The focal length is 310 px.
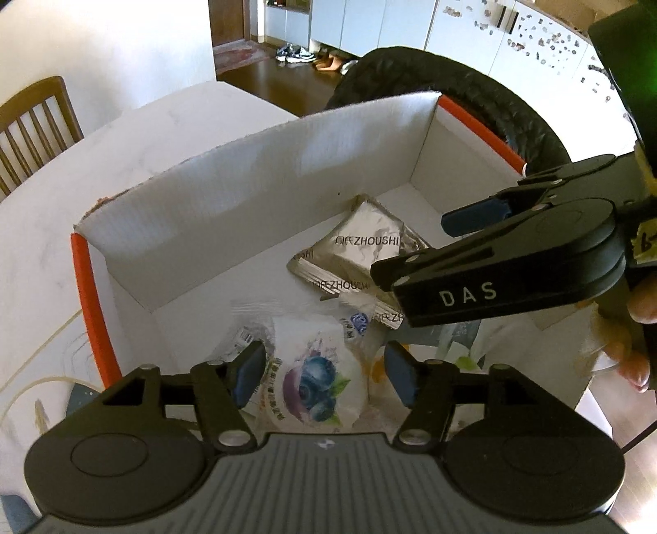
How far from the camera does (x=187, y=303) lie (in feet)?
0.73

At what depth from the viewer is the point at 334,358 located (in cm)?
14.7

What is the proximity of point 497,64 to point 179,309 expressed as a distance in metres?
1.78

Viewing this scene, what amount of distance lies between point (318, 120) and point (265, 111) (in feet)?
0.75

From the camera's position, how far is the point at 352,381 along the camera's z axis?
0.484 ft

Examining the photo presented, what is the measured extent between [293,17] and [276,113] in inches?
94.74

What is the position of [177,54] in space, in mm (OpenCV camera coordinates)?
(-534, -792, 800)

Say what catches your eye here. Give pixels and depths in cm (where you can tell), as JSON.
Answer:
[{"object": "white cardboard box", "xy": [254, 192], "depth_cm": 19.3}, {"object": "clear-wrapped blueberry snack pack", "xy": [315, 377]}]

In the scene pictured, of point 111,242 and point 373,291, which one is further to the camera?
point 373,291

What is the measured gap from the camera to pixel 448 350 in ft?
0.53

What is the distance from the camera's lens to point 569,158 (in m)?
0.37

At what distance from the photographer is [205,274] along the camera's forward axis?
0.22 metres

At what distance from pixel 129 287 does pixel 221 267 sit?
0.247ft

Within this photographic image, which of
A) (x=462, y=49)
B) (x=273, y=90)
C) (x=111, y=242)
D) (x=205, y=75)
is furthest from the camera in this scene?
(x=273, y=90)

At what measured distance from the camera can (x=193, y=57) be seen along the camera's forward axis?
86.0 centimetres

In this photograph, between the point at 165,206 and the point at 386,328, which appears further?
the point at 386,328

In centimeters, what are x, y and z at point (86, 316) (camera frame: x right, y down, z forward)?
(-10.3, 1.8, 10.2)

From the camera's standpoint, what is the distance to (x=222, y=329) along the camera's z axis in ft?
0.71
